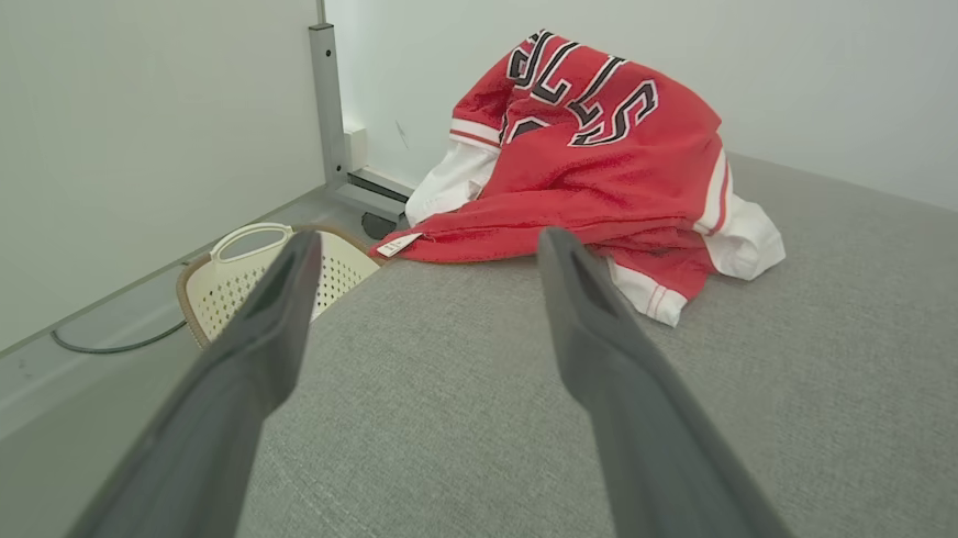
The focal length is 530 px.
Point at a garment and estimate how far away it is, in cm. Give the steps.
Position in the image: (586, 154)
Endpoints: (451, 140), (767, 216)
Size in the image = sqrt((767 - 451)^2 + (216 - 140)^2) = 325 px
Actual size: about 23.2 cm
Depth = focal length * actual size / size in the image = 530 * 23.2 / 325 = 37.8 cm
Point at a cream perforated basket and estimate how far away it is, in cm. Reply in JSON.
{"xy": [220, 277], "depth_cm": 76.3}
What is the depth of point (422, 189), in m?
0.46
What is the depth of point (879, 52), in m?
0.54
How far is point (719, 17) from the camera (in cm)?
62.5
